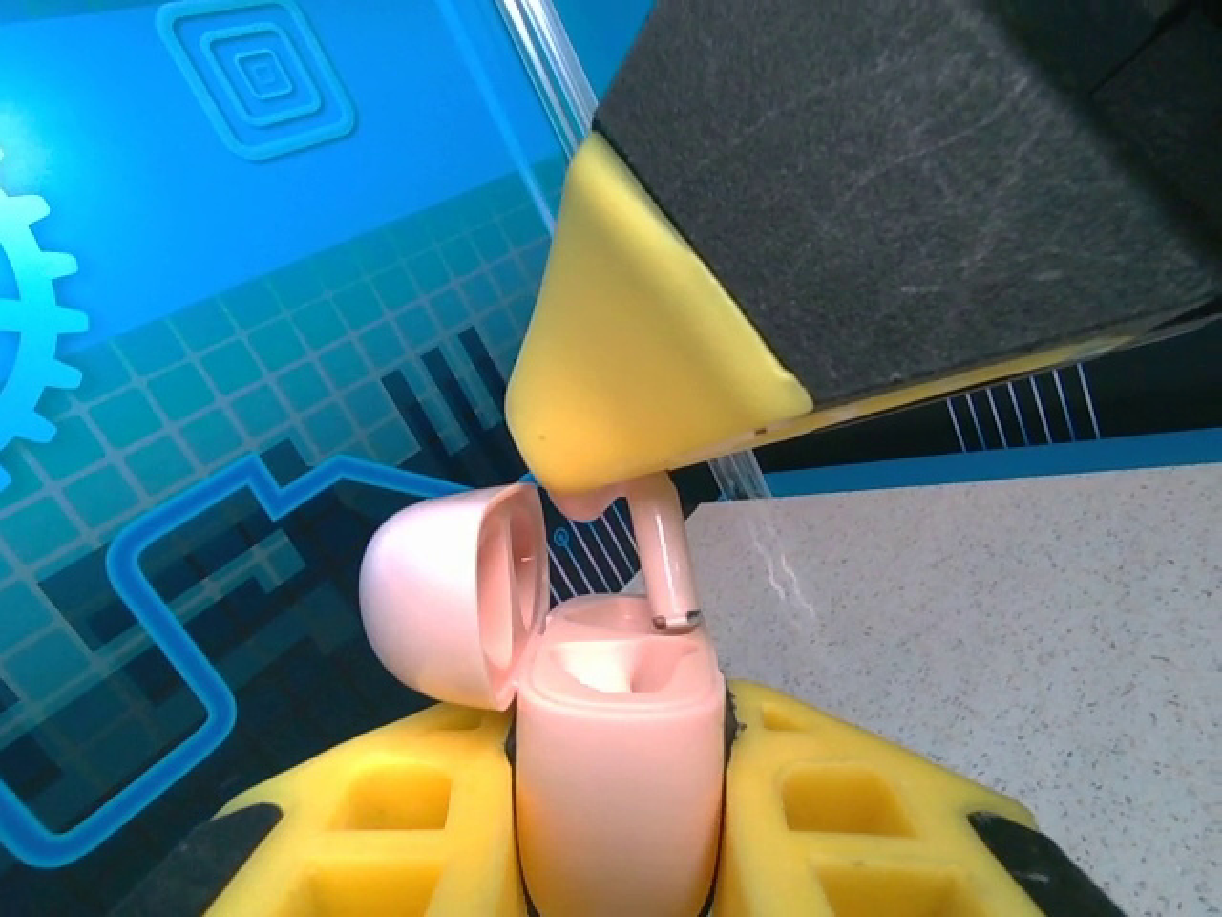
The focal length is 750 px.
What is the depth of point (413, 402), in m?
0.617
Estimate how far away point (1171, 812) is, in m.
0.323
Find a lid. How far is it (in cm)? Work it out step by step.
Position in the image: (455, 564)
Edges: (454, 495), (454, 702)
Size in the image = 702 - 495 = 207 px
Real size ≈ 2.2 cm
Depth = focal length * real size / size in the image = 750 * 2.2 / 207 = 8.0 cm
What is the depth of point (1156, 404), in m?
0.573
